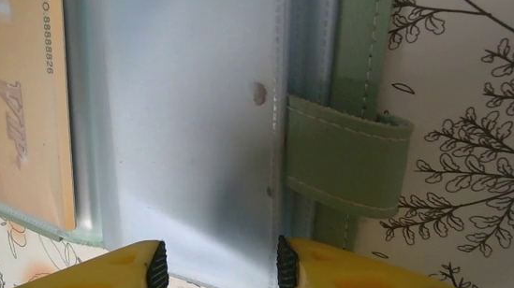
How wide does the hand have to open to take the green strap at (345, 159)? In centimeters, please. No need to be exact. 3 cm
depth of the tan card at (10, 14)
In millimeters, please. 120 mm
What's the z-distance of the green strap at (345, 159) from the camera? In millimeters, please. 84 mm
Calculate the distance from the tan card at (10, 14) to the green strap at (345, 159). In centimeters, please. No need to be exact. 11 cm
